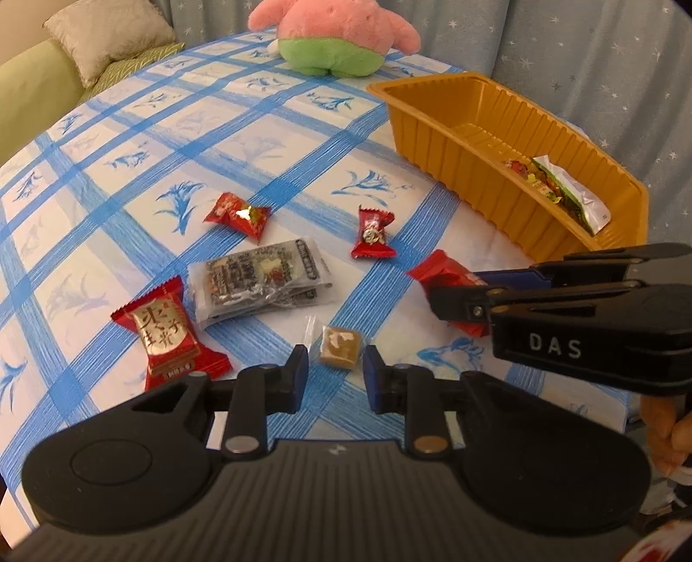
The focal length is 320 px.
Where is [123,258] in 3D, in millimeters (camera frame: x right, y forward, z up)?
(-165, 210, 12)

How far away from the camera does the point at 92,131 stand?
0.323 m

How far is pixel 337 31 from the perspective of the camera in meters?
0.337

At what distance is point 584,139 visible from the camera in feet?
0.887

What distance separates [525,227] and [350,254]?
0.462ft

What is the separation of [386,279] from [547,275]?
0.108 meters

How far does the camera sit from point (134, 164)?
0.279 meters

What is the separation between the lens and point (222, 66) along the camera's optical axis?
1.450 ft

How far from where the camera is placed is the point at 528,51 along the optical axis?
0.487 meters

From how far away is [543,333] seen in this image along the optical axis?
90 mm

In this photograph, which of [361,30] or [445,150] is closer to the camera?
[445,150]

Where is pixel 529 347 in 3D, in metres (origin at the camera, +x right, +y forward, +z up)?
(0.068, 0.097, -0.026)

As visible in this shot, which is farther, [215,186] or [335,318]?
[215,186]

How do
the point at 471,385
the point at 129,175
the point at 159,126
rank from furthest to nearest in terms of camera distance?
the point at 159,126
the point at 129,175
the point at 471,385

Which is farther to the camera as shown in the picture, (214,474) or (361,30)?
(361,30)

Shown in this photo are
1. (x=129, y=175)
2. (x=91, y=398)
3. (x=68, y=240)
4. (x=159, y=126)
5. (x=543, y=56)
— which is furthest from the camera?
(x=543, y=56)

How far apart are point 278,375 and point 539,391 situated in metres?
0.177

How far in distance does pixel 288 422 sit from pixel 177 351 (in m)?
0.069

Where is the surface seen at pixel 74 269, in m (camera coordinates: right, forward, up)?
(-0.214, 0.199, 0.003)

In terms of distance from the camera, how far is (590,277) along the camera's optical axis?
131 mm

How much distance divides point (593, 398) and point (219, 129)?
0.437 metres

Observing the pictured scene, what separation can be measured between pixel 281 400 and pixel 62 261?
0.248 meters

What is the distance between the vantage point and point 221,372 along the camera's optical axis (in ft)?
0.542
